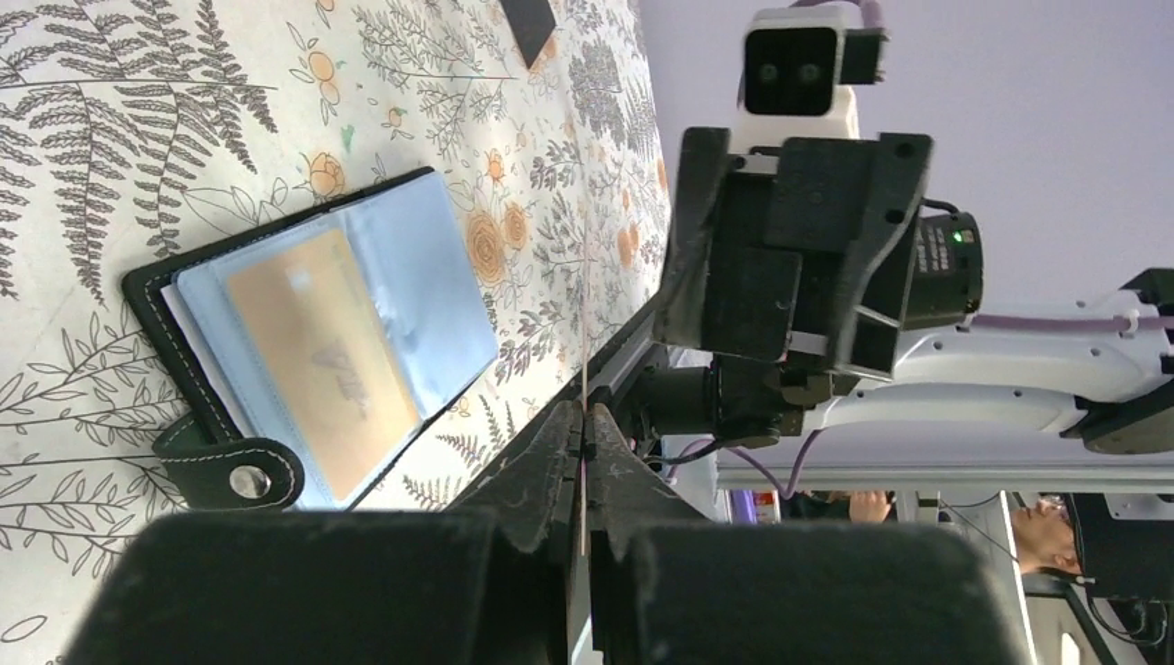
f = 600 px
Along the camera's left-right direction, which way would the dark card seen at (x=540, y=28) have to move to get farther from the thin credit card seen at (x=299, y=297): right or left? Right
For the slowest grab of the thin credit card seen at (x=299, y=297), should the gripper parked at the left or right edge of the picture be used? Right
If a depth map placed the dark card seen at (x=540, y=28) at the distance where the thin credit card seen at (x=299, y=297) really is, would the mapped distance for the dark card seen at (x=540, y=28) be too low or too high? Too low
If you crop this photo a little at a time from the bottom edge, which of the dark card seen at (x=540, y=28) or the thin credit card seen at (x=299, y=297) gets cut off first? The thin credit card
